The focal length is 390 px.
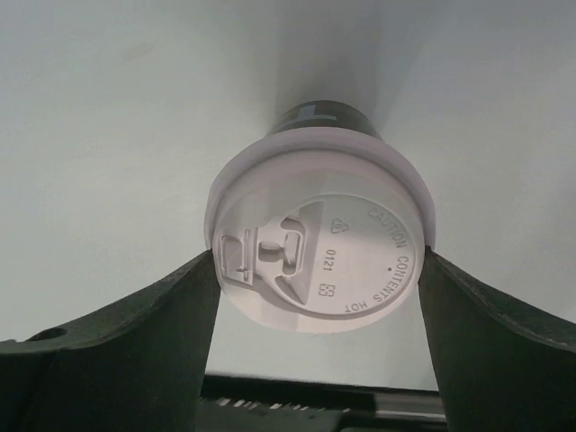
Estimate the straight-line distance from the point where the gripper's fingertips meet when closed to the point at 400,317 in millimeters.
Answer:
189

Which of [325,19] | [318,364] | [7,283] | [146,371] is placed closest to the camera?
[146,371]

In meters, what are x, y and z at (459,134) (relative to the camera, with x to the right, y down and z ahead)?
(0.107, -0.051, 0.233)

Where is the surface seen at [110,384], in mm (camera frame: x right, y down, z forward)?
(-32, 31, 73)

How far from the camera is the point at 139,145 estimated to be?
9.42 inches

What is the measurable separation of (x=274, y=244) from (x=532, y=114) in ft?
0.64

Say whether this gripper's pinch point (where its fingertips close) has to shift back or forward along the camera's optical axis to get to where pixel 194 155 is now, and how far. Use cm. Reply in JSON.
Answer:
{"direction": "forward", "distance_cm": 9.3}

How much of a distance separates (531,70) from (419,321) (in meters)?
0.20

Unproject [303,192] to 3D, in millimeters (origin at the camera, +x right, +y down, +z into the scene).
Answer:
(5, -8, 124)

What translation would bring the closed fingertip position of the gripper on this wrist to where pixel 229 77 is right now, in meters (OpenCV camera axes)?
(-0.045, -0.094, 0.071)

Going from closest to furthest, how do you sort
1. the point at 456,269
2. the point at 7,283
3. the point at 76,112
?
the point at 456,269, the point at 76,112, the point at 7,283

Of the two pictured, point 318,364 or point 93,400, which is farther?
point 318,364

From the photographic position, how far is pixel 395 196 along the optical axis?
124 millimetres

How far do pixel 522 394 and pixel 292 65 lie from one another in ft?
0.63

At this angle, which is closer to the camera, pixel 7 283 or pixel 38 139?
pixel 38 139

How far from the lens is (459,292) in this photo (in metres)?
0.10

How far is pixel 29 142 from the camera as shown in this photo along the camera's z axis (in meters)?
0.24

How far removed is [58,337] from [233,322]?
0.790ft

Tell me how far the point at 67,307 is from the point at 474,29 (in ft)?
1.08

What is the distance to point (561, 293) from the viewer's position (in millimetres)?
297

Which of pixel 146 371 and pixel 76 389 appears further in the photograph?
pixel 146 371

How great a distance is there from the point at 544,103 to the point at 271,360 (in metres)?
0.28

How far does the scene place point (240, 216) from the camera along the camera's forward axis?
0.430 ft

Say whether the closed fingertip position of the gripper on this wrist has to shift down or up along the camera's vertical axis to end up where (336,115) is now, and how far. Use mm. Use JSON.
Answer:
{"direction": "up", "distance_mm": 68}

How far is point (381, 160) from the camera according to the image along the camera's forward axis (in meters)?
0.13

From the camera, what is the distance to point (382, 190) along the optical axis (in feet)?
0.40

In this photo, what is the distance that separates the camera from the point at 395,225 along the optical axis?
0.13 metres
